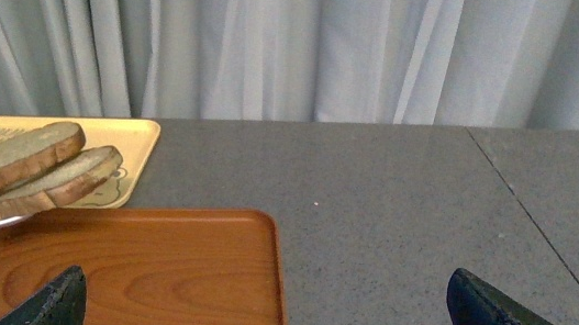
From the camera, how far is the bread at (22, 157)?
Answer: around 16.8 in
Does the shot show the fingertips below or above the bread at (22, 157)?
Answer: below
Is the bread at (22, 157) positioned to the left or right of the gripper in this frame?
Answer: left
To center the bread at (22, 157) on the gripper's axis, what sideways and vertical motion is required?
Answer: left 8.4 in and down 4.9 in
